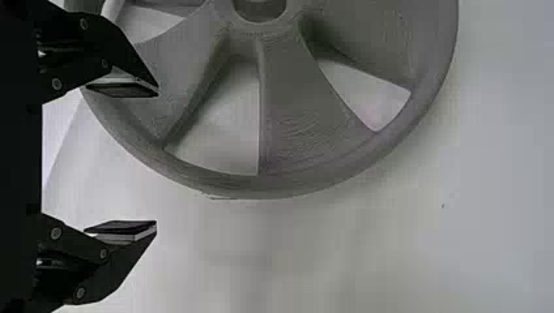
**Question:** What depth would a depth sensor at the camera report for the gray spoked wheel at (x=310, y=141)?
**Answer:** 21.7 cm

